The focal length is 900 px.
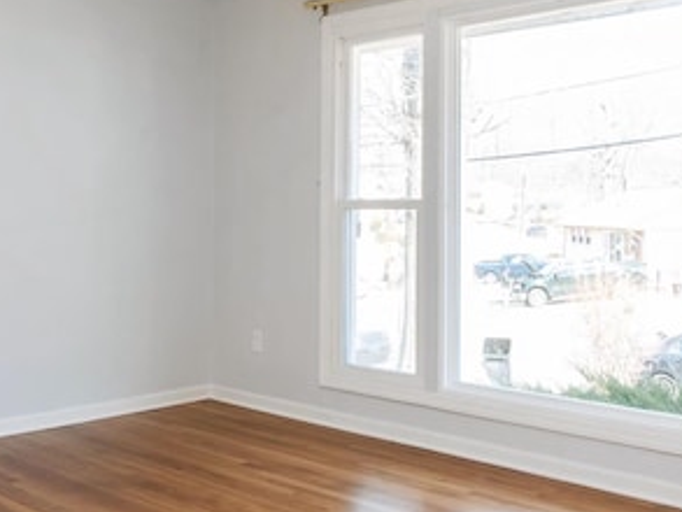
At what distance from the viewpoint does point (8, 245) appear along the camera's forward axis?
15.8 feet

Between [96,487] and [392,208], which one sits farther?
[392,208]

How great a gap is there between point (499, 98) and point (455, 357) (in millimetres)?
1290

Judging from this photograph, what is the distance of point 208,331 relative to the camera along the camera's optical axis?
18.8 feet

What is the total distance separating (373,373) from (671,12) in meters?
2.31

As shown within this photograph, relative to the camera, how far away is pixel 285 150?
526 centimetres

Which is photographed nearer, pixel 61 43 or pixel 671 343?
pixel 671 343

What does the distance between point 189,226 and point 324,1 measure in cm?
165

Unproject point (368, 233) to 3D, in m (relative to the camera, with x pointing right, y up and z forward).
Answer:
(0.15, 0.12, 4.92)

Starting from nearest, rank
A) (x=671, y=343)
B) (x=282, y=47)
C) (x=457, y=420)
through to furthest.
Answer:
(x=671, y=343) < (x=457, y=420) < (x=282, y=47)

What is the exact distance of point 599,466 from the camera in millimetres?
3880

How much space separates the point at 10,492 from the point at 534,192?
2.66 meters

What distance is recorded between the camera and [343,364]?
4980 mm

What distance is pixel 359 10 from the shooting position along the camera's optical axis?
479 cm

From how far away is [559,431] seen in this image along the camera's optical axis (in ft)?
13.2

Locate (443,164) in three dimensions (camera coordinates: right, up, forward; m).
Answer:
(0.51, 0.46, 4.47)

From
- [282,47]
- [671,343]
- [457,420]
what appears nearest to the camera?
[671,343]

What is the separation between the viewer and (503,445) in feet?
13.9

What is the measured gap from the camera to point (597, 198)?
401 centimetres

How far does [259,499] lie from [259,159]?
7.61ft

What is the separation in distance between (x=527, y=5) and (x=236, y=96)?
2.09m

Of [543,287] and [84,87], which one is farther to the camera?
[84,87]

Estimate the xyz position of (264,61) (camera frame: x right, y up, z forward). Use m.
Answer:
(-0.46, 1.16, 5.35)
